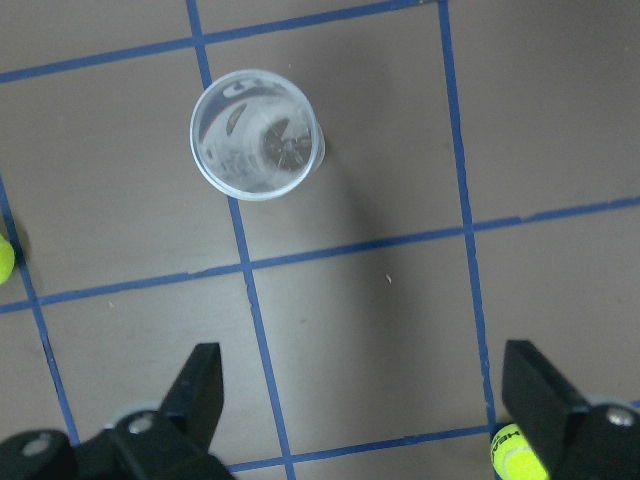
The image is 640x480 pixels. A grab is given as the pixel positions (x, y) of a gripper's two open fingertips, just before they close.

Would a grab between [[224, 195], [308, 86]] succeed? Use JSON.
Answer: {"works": true}

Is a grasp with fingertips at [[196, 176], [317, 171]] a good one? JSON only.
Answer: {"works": true}

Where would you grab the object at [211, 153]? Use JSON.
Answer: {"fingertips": [[246, 203], [273, 66]]}

